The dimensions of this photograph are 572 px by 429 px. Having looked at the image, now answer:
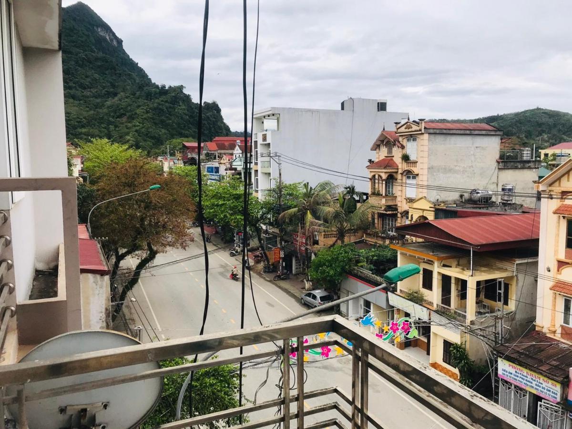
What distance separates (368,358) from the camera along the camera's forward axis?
2.57m

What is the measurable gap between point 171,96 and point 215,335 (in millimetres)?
70230

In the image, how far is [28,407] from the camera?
2.26m

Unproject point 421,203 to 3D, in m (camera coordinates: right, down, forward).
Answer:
(6.32, -0.50, 21.89)

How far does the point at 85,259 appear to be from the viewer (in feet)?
38.8

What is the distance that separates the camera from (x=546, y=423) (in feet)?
39.8

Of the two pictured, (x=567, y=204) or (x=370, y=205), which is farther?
(x=370, y=205)

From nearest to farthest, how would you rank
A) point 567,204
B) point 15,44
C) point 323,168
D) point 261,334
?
1. point 261,334
2. point 15,44
3. point 567,204
4. point 323,168

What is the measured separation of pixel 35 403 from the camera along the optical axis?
2254mm

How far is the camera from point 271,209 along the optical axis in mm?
28922

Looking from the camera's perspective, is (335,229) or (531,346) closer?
(531,346)

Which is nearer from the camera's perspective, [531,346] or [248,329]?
[248,329]

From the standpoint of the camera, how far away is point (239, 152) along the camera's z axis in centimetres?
4194

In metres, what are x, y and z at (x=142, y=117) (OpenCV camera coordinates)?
(-19.25, -12.98, 62.88)

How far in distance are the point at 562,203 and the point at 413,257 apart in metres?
5.75

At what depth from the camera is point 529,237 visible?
15.3 metres

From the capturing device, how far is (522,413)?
43.2ft

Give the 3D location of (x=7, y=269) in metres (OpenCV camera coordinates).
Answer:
(-1.74, 0.34, 2.92)

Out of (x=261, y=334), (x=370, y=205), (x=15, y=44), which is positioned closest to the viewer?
(x=261, y=334)

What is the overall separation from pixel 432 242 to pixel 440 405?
52.9ft

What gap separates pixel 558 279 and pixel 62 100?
13.3 metres

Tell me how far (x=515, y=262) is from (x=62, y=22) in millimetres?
14469

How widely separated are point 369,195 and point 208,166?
84.8 ft
